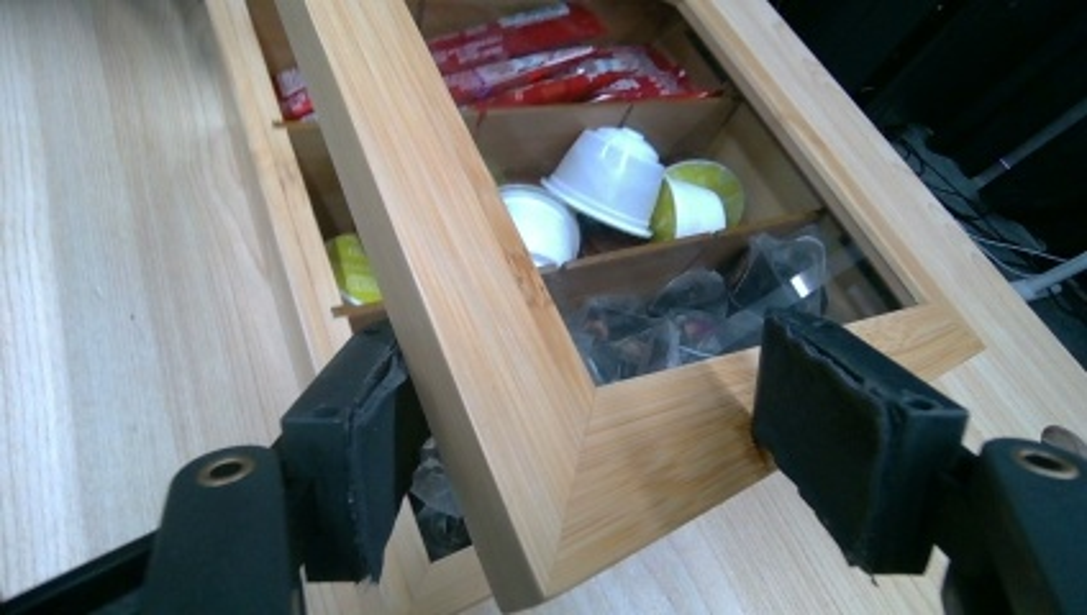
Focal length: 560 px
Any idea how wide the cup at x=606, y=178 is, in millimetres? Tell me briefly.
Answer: The span of the cup at x=606, y=178 from edge to edge is 39 millimetres.
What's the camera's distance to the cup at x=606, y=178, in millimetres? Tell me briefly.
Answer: From the lens, the cup at x=606, y=178 is about 218 millimetres away.
